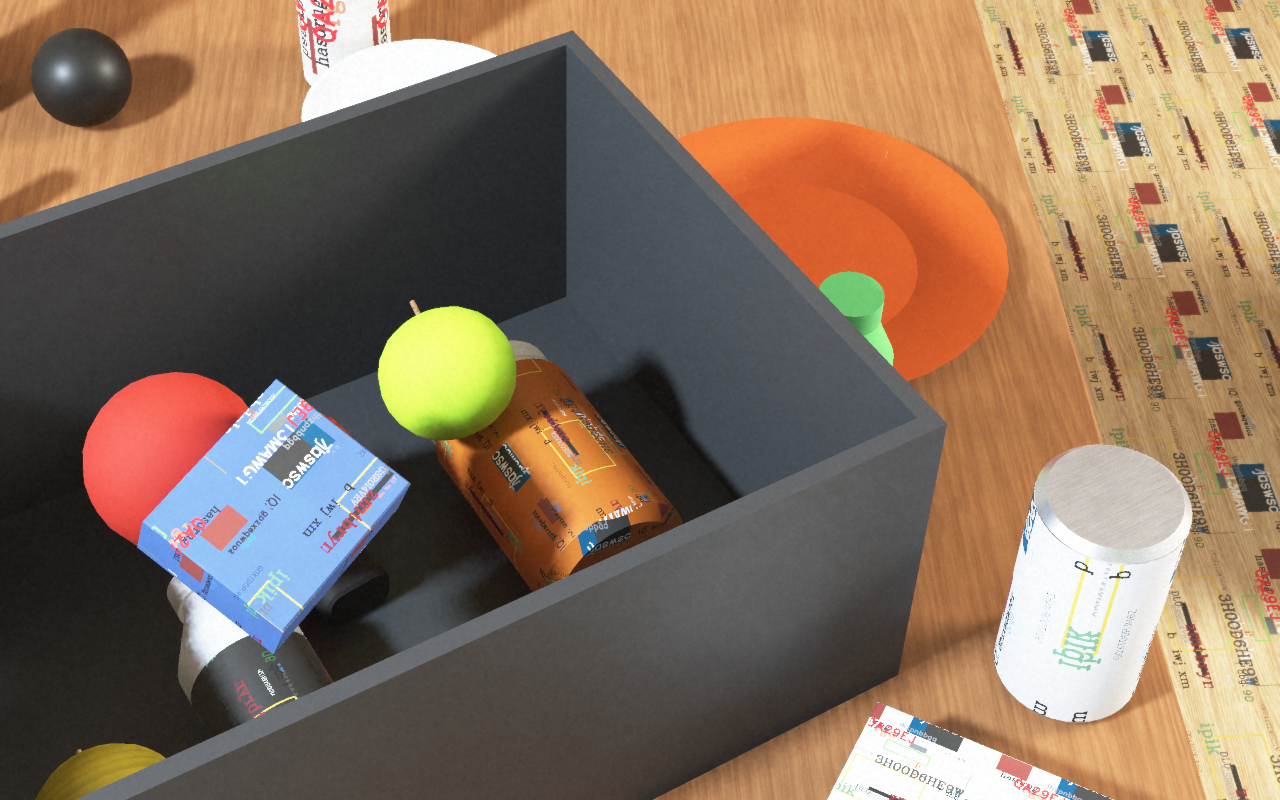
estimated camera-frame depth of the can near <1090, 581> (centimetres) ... 85.8
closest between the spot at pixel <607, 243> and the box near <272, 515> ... box near <272, 515>
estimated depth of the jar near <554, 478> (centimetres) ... 92.7
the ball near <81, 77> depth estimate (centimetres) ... 116.5
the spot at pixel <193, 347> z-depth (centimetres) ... 99.0
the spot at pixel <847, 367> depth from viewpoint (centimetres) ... 86.4
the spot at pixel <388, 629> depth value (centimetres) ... 95.6
